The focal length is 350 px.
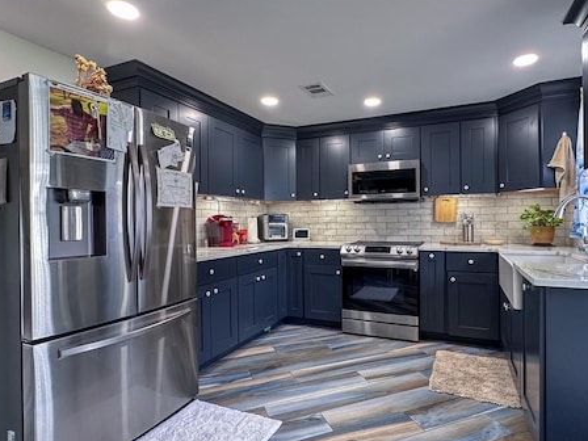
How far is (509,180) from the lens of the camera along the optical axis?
10.6ft

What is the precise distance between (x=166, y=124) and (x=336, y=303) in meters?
2.54

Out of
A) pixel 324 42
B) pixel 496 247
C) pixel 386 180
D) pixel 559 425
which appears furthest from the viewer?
pixel 386 180

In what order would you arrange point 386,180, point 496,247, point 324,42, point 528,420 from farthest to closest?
point 386,180 → point 496,247 → point 324,42 → point 528,420

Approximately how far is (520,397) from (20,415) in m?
2.62

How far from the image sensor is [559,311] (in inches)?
56.9

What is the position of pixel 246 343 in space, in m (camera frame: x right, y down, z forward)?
(-0.45, 1.21, 3.45)

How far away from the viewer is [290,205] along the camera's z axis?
4738 millimetres

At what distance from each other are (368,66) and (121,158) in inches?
72.2

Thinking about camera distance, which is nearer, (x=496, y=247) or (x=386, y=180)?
(x=496, y=247)

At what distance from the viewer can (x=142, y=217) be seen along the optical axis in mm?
1966

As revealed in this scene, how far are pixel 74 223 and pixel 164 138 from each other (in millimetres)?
702

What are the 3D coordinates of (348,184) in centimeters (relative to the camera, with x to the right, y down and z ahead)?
(65, -42, 400)

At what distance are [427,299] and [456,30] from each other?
2.37 metres

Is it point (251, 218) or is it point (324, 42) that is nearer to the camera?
point (324, 42)

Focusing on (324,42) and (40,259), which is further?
(324,42)

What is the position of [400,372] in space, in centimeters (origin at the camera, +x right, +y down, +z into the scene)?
(87, 121, 270)

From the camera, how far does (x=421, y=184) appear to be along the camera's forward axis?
12.1 ft

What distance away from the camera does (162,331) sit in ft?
6.84

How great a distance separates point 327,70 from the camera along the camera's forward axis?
2.69m

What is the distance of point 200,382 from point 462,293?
7.95ft

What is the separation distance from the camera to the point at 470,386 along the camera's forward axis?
7.80 ft

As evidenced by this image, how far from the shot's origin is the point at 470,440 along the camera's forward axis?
5.99 ft
